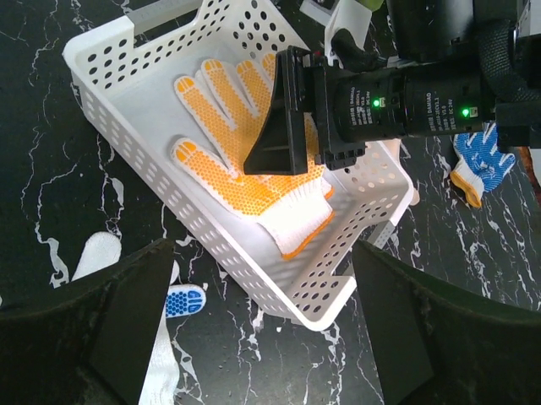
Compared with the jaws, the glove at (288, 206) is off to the right.
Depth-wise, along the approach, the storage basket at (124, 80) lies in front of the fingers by two hundred eleven millimetres.
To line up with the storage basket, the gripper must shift left.
